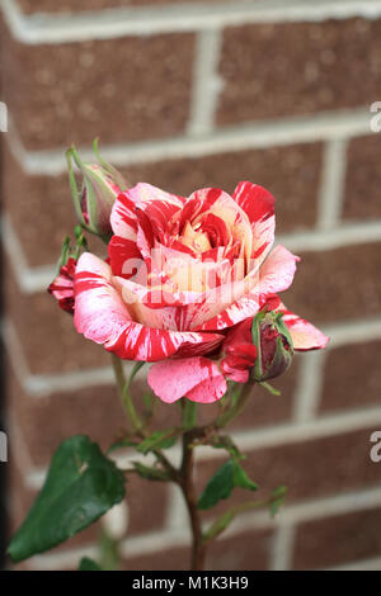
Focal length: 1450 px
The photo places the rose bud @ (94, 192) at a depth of 0.526 metres.
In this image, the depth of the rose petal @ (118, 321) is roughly 0.492 metres.
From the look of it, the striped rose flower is 0.494 metres from the camera.
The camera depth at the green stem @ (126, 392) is 0.548 metres.
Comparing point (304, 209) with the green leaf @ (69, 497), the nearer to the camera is the green leaf @ (69, 497).
